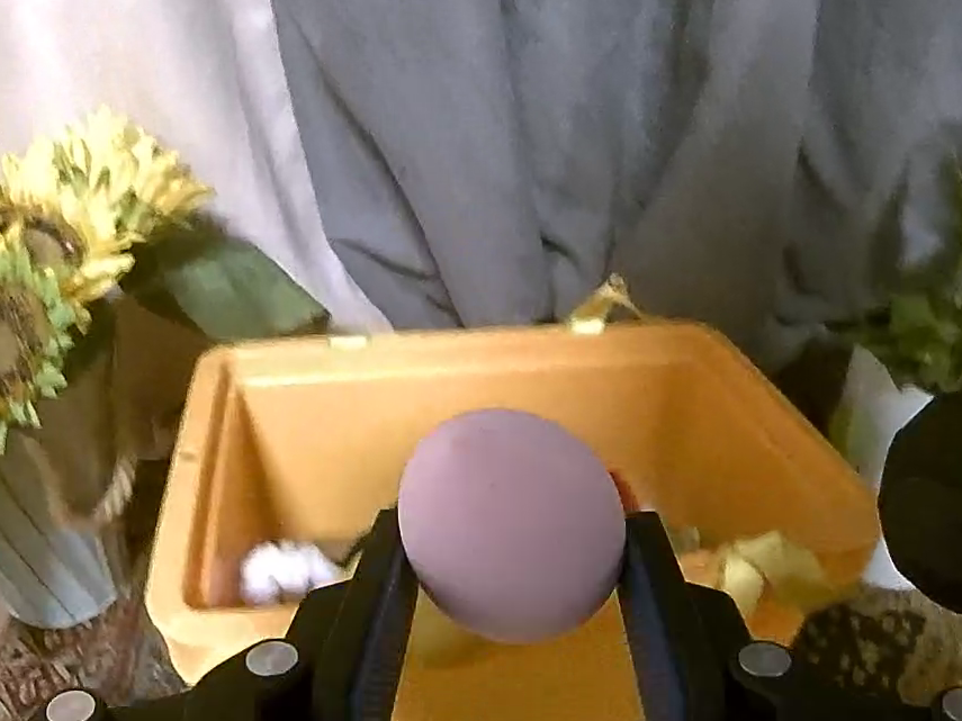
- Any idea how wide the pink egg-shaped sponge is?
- 3.4 cm
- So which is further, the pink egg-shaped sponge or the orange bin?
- The orange bin
